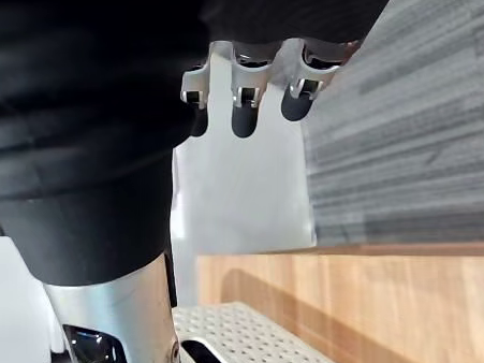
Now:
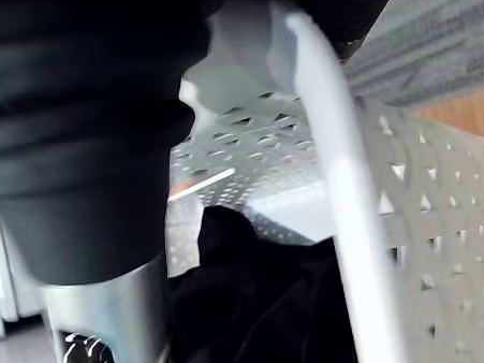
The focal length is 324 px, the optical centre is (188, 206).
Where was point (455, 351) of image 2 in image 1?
out of view
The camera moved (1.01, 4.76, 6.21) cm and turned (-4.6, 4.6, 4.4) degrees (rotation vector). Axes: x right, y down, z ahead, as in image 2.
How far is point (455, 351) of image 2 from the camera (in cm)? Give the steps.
Match in image 1: out of view, so can't triangulate
Estimated depth ≈ 6.1 cm
